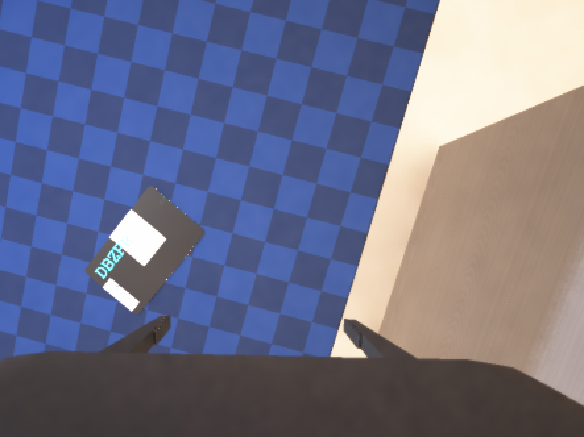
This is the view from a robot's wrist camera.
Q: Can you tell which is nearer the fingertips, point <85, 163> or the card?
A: card
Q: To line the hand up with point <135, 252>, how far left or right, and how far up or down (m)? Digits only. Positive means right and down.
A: [-0.09, -0.03]
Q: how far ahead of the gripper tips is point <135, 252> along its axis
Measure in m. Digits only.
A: 0.08
